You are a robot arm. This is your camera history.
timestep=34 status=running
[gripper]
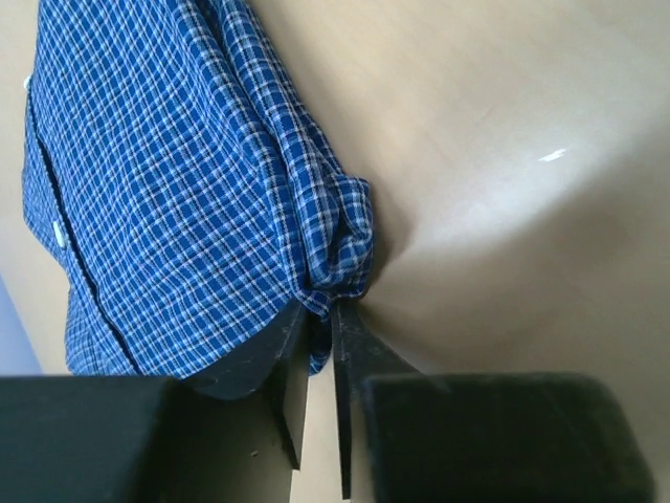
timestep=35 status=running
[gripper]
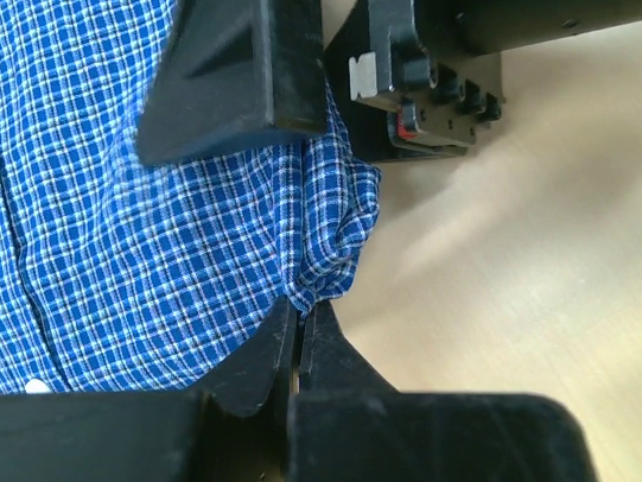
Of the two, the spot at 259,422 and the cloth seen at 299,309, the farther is the cloth seen at 299,309.
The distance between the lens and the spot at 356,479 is 2.9 centimetres.
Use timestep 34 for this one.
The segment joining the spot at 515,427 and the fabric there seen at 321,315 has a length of 10.3 centimetres.
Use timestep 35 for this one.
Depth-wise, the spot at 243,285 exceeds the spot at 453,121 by 3.4 centimetres.
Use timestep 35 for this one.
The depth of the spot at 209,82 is 13.1 centimetres.
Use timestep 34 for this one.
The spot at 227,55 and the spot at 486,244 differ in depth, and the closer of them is the spot at 486,244.
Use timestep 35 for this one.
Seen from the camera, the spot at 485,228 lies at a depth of 18.9 centimetres.
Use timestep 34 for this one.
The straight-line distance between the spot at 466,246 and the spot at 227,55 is 9.9 centimetres.
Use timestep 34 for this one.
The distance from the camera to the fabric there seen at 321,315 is 13.2 centimetres.
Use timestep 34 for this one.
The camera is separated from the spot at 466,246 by 11.5 centimetres.
